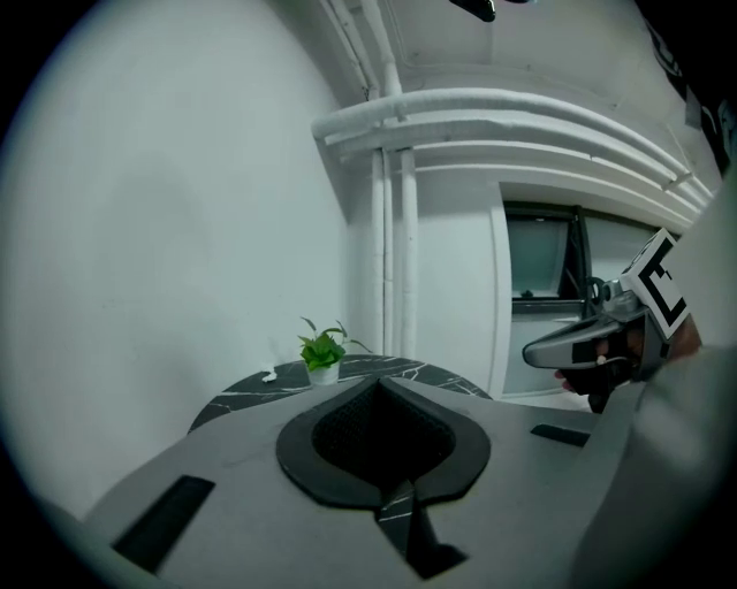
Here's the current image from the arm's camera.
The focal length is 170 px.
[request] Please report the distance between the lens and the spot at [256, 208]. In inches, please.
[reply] Around 21.5 in.
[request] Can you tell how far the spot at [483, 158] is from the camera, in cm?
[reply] 94.8 cm from the camera.
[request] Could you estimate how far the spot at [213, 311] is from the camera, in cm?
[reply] I'd estimate 41.7 cm.
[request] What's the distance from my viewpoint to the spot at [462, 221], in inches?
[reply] 40.4 in or so.
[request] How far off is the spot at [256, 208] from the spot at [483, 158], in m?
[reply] 1.469 m
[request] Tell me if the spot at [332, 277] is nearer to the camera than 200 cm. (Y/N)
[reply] Y
